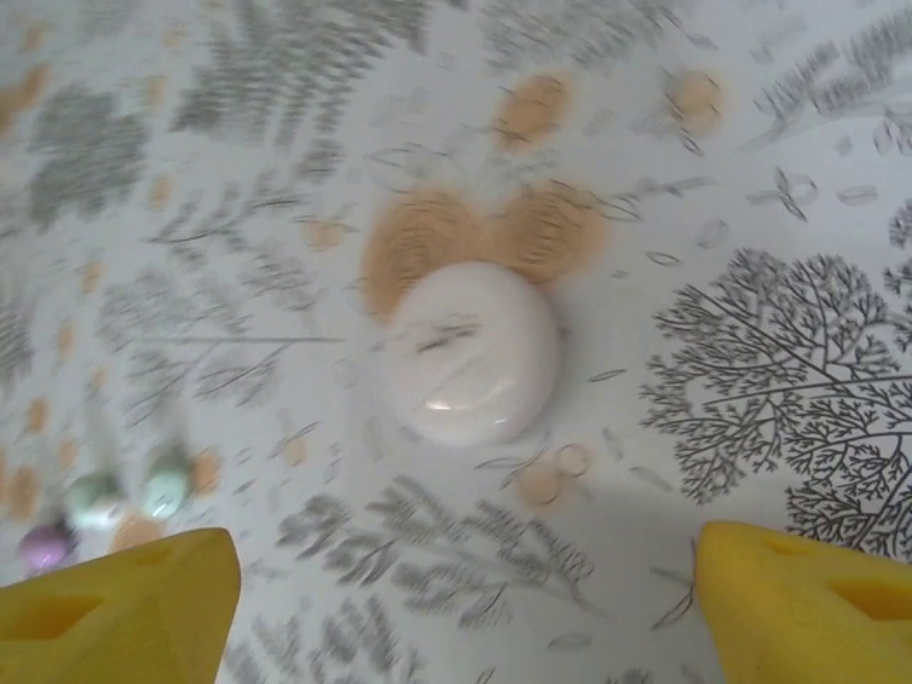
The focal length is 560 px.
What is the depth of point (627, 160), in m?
0.146
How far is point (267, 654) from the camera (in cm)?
18.4
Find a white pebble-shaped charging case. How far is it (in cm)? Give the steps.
Location: (473, 352)
Edge pixels: (470, 262), (470, 446)
Size in the image = 446 - 262 = 184 px
True size ~ 4.7 cm
Depth = focal length * true size / size in the image = 560 * 4.7 / 184 = 14.3 cm
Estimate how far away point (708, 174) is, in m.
0.135
